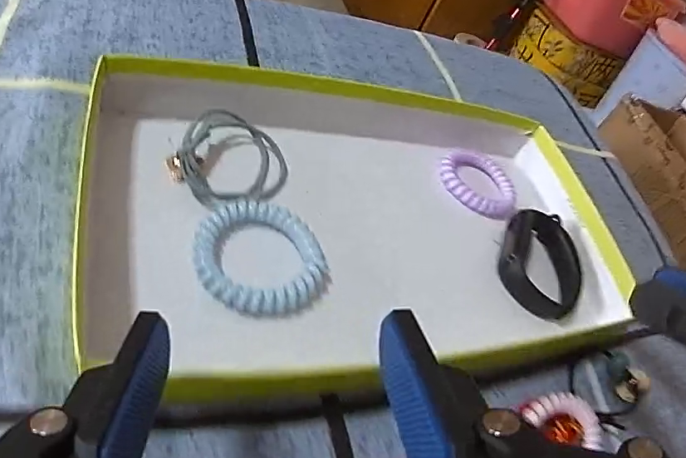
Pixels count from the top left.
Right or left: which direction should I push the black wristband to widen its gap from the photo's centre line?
Right
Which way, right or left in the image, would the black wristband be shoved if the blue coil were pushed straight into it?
Right
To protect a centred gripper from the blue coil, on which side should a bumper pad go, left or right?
Left
